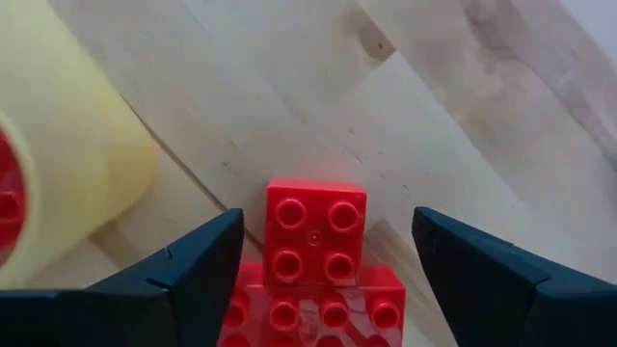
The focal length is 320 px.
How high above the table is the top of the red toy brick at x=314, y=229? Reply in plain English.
Measured up from the table, the highest point of the red toy brick at x=314, y=229 is at 22 millimeters.

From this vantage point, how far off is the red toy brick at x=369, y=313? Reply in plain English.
The z-distance from the camera to the red toy brick at x=369, y=313 is 102 millimeters.

